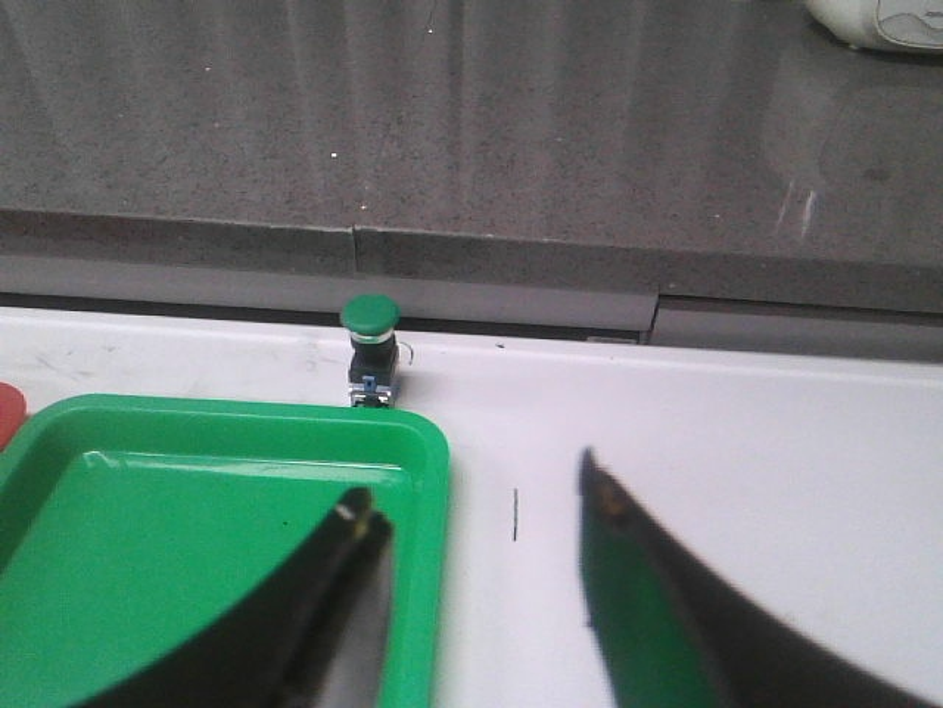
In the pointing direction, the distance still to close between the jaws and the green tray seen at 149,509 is 272 mm.
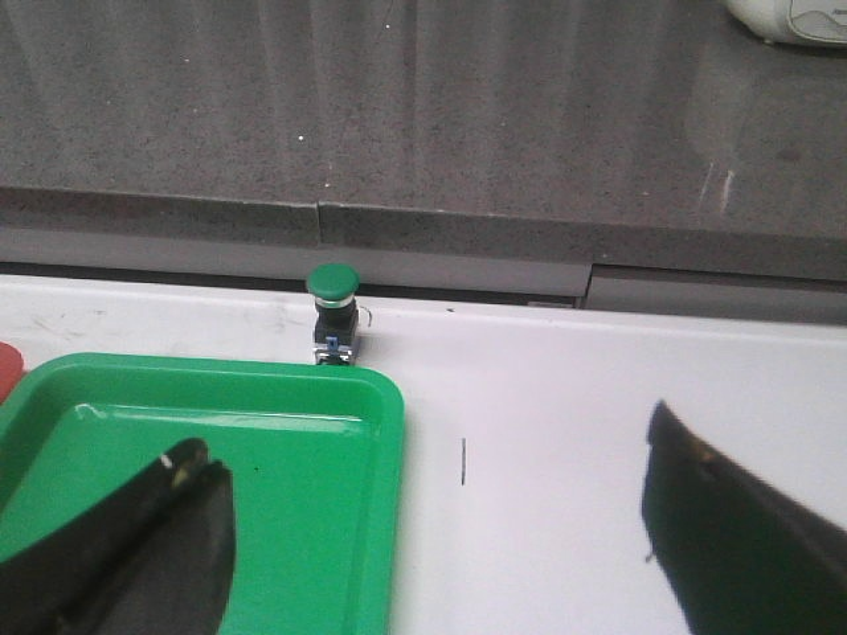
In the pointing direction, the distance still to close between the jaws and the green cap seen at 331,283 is 343 mm.
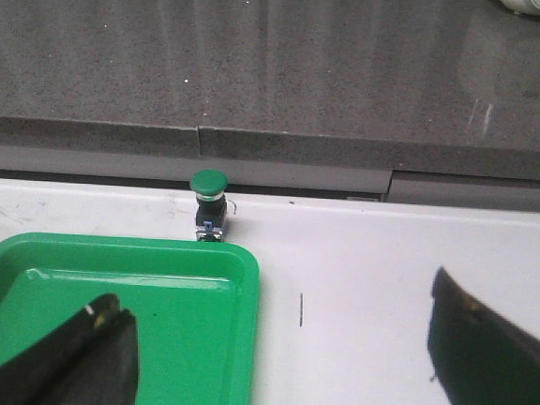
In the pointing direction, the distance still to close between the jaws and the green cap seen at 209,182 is 346 mm.
